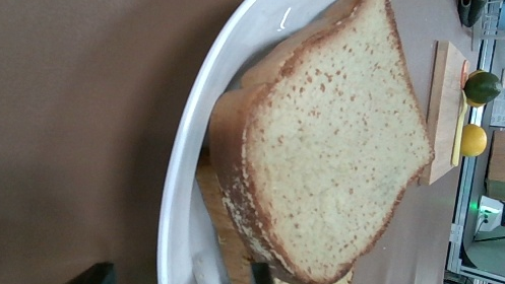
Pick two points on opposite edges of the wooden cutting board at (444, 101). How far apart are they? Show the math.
Real size ≈ 23.7 cm
Edges: (435, 179), (452, 44)
Size in pixels = sqrt((452 - 435)^2 + (179 - 44)^2) = 136 px
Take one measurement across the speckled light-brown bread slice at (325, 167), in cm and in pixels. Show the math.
Real size ≈ 10.7 cm
Edges: (289, 39), (352, 262)
Size in pixels = sqrt((352 - 289)^2 + (262 - 39)^2) = 232 px
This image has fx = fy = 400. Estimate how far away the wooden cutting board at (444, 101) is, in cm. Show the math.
Depth = focal length * real size / size in pixels = 400 * 23.7 / 136 = 69.7 cm
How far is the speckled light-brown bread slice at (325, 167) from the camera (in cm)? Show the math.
Depth = focal length * real size / size in pixels = 400 * 10.7 / 232 = 18.4 cm
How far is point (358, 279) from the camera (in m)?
0.439
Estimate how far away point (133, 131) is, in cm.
15.5
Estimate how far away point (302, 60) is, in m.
0.164
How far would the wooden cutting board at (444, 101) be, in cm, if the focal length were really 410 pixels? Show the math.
Depth = focal length * real size / size in pixels = 410 * 23.7 / 136 = 71.4 cm
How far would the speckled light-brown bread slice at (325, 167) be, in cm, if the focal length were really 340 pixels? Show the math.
Depth = focal length * real size / size in pixels = 340 * 10.7 / 232 = 15.7 cm
